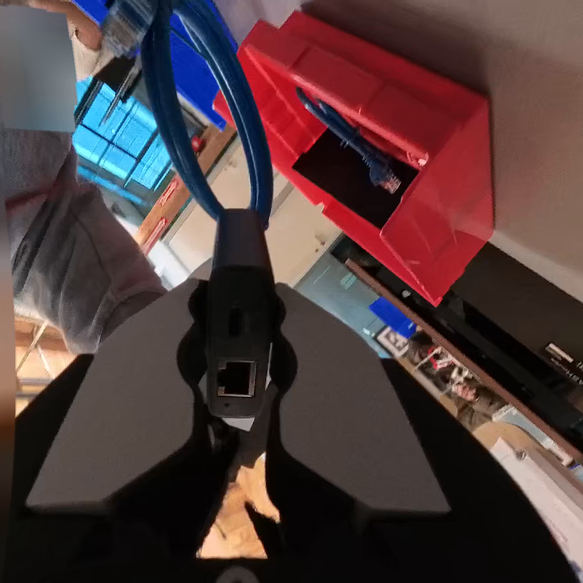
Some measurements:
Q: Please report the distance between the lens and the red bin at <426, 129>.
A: 0.26 metres
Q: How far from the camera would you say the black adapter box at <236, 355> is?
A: 0.11 metres
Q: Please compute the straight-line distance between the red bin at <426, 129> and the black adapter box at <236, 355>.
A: 0.21 metres
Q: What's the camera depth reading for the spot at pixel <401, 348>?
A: 2.87 metres
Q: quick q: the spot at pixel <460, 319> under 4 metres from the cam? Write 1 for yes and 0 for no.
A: 1
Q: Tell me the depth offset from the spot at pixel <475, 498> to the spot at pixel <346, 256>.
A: 4.51 metres
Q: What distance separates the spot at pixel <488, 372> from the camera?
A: 1.73 metres
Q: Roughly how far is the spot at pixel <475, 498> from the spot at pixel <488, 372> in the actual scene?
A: 1.85 metres
